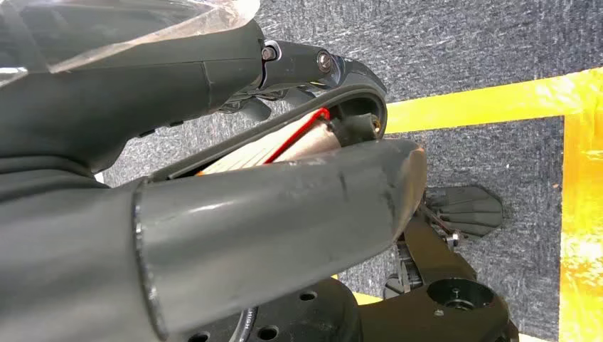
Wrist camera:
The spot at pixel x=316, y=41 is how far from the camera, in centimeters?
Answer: That's 84 cm.
